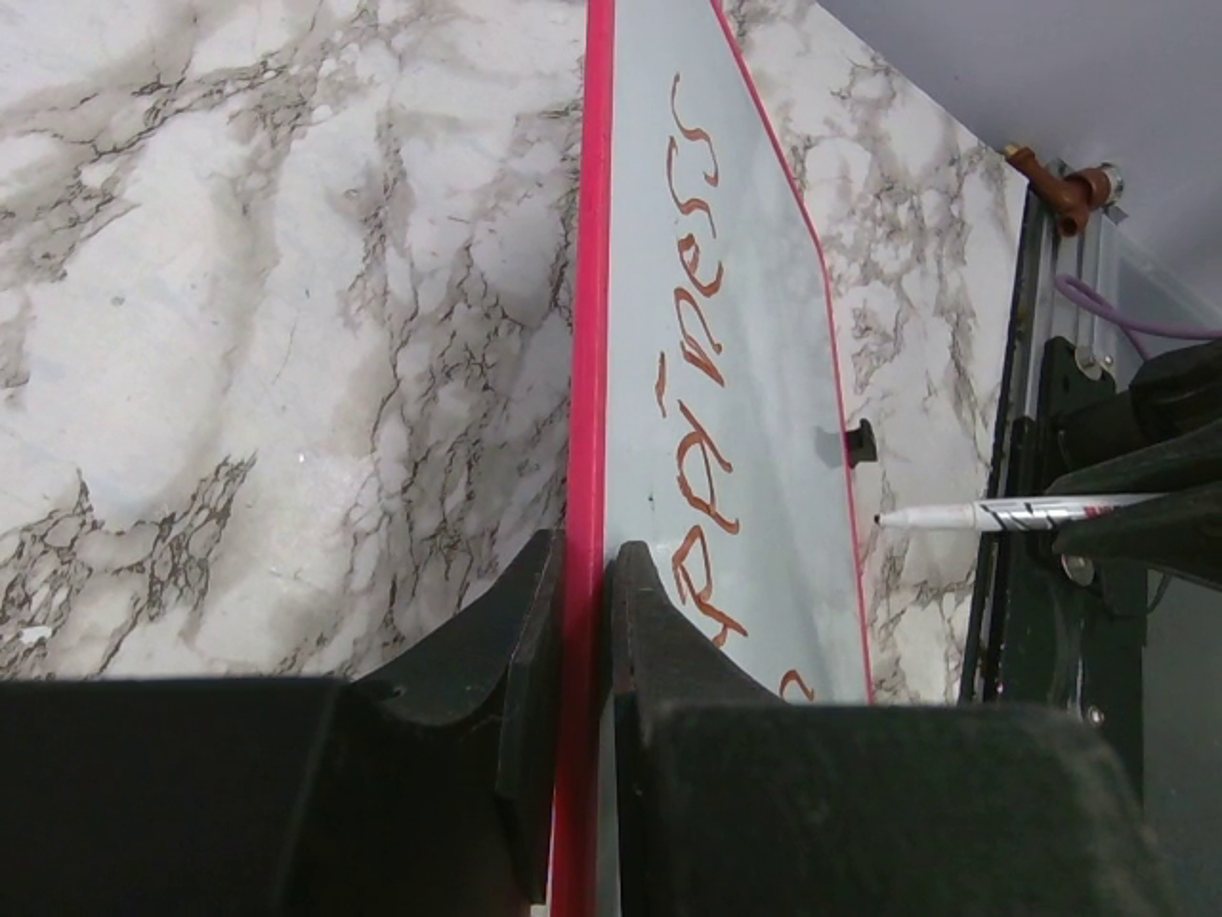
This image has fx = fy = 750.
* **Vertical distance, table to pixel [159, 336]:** 0.0 cm
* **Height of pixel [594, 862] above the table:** 19.8 cm
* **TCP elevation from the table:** 17.7 cm
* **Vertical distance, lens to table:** 31.1 cm
